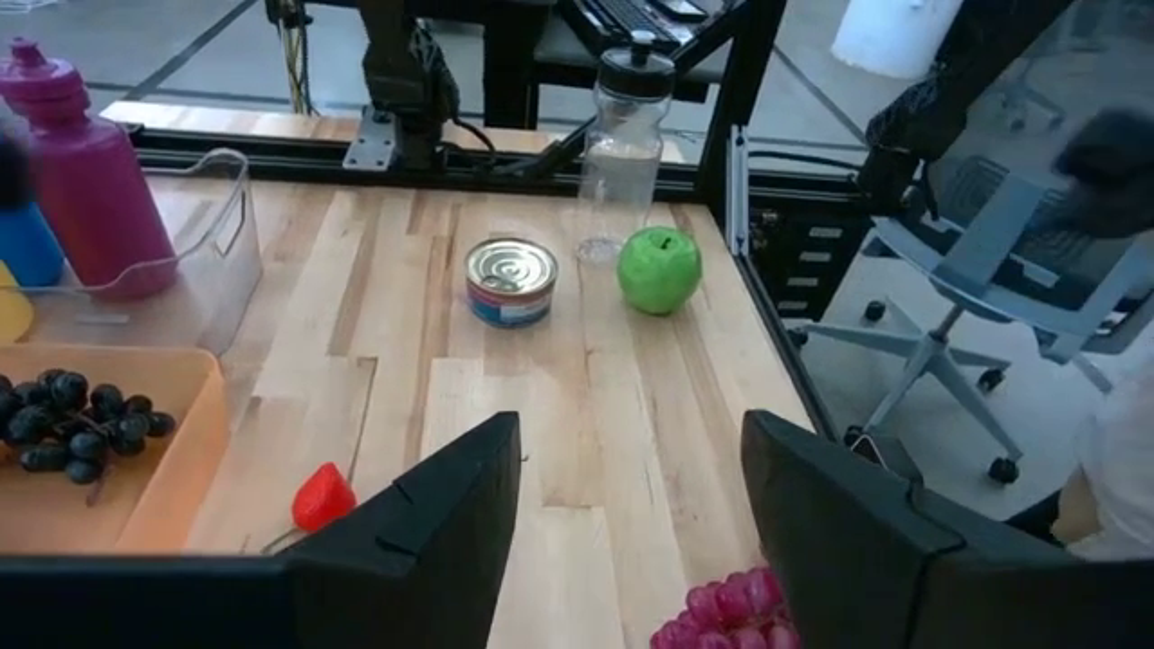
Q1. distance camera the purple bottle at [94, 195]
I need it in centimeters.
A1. 43.7 cm.

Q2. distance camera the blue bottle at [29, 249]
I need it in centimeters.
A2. 46.4 cm.

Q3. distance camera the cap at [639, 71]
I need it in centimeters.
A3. 49.1 cm.

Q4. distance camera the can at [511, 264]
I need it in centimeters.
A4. 53.7 cm.

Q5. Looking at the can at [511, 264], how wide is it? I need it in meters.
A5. 0.076 m.

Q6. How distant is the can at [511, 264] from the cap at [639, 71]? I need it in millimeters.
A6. 200 mm.

